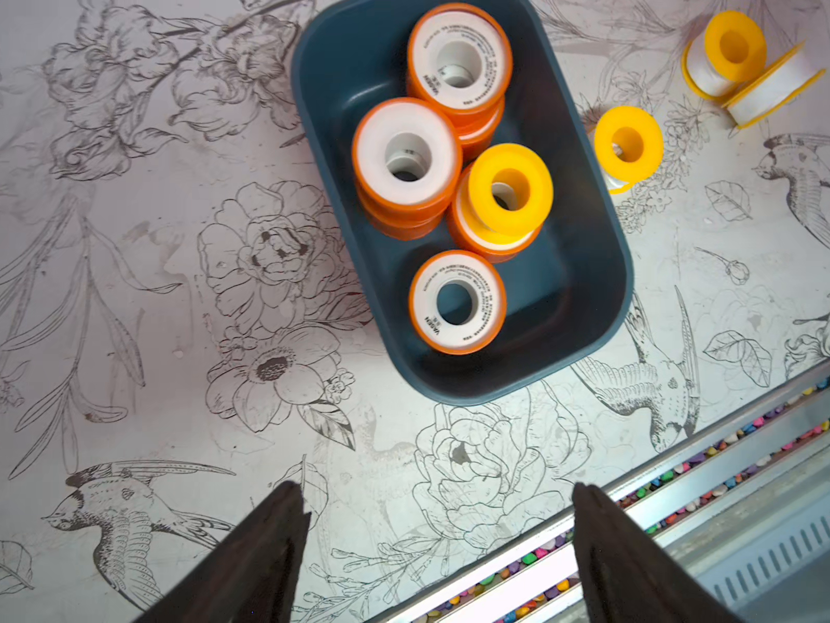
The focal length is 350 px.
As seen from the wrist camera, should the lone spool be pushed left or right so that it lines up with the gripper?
Left
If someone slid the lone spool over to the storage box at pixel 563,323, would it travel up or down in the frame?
Down
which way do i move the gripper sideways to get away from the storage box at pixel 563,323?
Left
